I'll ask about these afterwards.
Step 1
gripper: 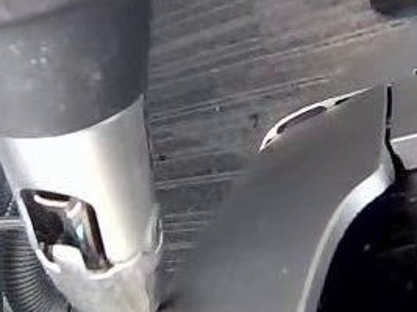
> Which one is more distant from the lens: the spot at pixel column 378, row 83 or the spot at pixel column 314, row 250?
spot at pixel column 378, row 83
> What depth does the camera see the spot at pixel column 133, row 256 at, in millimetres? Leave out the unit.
60
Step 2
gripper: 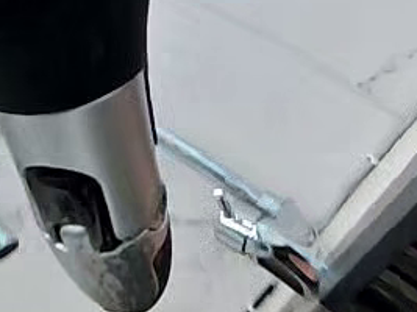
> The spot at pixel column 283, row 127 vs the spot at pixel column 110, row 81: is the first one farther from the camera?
yes
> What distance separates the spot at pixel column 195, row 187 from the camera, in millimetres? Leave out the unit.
576
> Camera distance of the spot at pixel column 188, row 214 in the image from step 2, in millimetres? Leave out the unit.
587
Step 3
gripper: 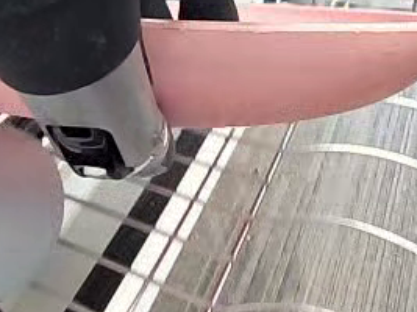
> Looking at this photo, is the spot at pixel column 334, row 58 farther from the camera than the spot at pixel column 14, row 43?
yes
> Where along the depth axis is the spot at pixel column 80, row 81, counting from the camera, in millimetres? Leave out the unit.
73
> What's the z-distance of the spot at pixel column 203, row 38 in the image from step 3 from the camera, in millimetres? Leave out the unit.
93
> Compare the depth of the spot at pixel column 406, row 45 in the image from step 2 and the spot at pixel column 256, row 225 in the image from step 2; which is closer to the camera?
spot at pixel column 406, row 45 in the image from step 2
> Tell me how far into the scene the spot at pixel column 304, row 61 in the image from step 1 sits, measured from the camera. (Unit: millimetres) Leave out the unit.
629
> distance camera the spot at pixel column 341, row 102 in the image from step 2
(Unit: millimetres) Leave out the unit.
517
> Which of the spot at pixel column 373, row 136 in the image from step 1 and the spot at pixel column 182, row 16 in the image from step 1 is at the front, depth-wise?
spot at pixel column 373, row 136 in the image from step 1
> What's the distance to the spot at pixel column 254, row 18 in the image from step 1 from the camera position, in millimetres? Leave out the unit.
635
